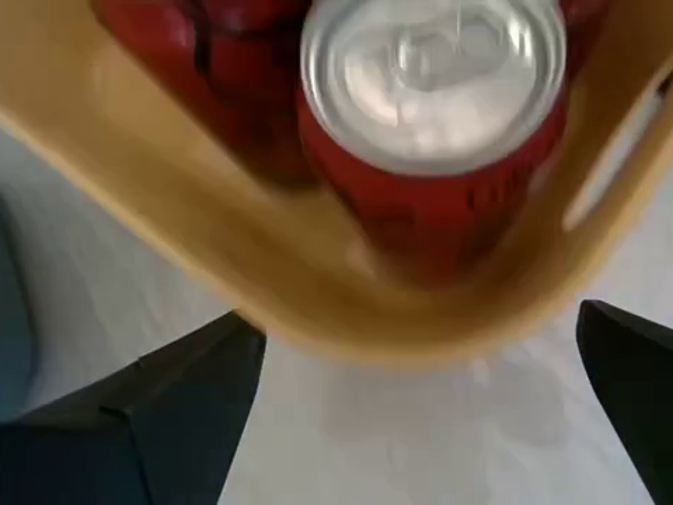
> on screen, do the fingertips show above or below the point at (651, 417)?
Above.
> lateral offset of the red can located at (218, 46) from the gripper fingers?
Left: 53mm.
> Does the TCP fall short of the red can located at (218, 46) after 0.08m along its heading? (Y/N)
N.
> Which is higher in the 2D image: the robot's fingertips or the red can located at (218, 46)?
The red can located at (218, 46).
